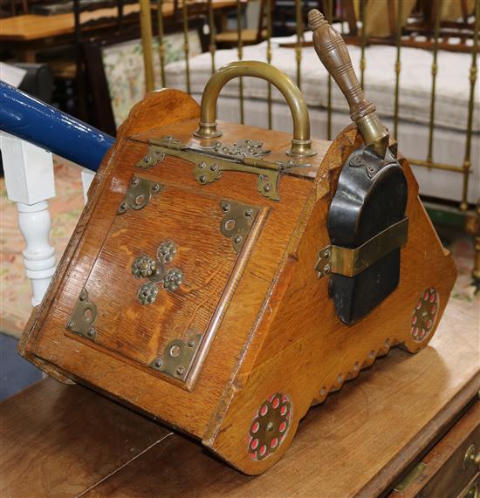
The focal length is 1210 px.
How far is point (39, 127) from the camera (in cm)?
154.0
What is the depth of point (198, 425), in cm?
132.7
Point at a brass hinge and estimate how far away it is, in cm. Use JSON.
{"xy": [222, 161], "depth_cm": 143.1}
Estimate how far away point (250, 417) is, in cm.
134.3
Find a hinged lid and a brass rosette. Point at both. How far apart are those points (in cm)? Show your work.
Hinged lid: pixel (165, 276), depth ≈ 140.5 cm
Brass rosette: pixel (270, 426), depth ≈ 138.2 cm
Gap across the image ≈ 20.9 cm
Depth gap = 140.5 - 138.2 = 2.3 cm
Distance = sqrt(gap across the image^2 + depth gap^2) = sqrt(20.9^2 + 2.3^2) = 21.0 cm
